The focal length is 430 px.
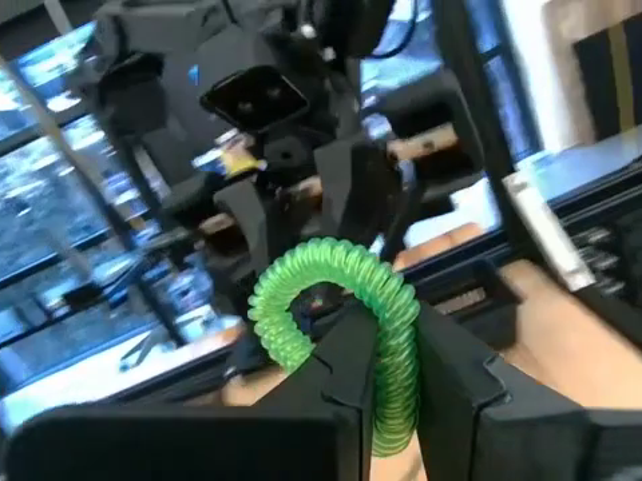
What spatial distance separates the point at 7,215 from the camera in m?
3.13

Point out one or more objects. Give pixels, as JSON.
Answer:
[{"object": "green coiled band", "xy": [341, 306]}]

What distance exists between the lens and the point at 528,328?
427 millimetres

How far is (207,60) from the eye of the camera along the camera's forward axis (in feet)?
0.74

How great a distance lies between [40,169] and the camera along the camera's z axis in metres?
3.07

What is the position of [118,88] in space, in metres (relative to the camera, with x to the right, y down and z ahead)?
(-0.221, -0.166, 0.488)

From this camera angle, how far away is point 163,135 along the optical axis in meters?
0.51

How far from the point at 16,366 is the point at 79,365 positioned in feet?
1.44

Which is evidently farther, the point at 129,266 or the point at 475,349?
the point at 129,266

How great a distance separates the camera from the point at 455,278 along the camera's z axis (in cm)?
49.7

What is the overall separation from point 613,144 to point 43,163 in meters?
3.81

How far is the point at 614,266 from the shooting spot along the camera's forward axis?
545 mm

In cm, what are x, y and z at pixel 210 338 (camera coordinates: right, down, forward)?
(-18.6, 16.7, 74.6)

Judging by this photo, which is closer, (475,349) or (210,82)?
(475,349)

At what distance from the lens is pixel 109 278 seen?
1.90 metres

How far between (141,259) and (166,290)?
311 millimetres

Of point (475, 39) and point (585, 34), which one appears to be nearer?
point (475, 39)

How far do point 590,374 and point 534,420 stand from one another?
1.227ft
